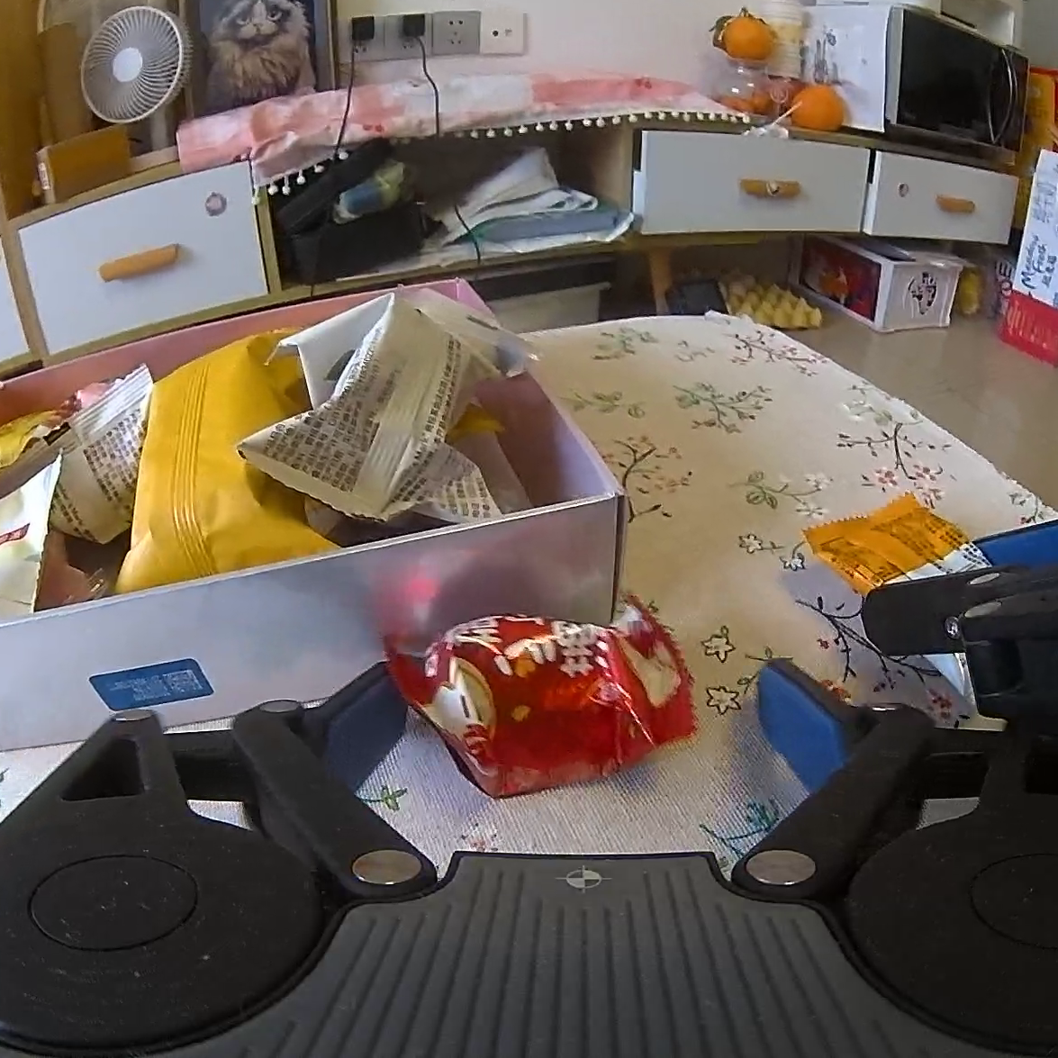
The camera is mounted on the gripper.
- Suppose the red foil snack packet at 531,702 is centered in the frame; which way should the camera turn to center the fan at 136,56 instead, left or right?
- Left
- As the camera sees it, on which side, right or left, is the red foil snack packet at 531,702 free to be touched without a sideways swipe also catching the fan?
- Right
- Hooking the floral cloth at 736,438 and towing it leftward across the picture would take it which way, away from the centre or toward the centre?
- Toward the centre
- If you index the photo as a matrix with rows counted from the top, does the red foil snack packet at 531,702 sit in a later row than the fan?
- Yes
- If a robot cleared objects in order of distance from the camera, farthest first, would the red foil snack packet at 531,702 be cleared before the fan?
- No
